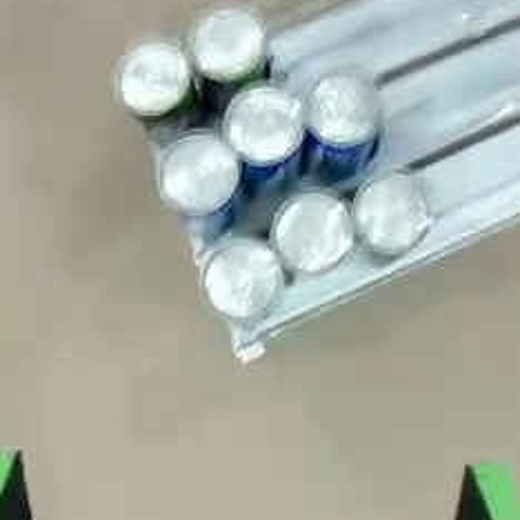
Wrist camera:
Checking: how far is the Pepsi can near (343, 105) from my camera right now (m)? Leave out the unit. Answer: 0.501
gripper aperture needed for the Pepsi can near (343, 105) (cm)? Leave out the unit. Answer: 4.7
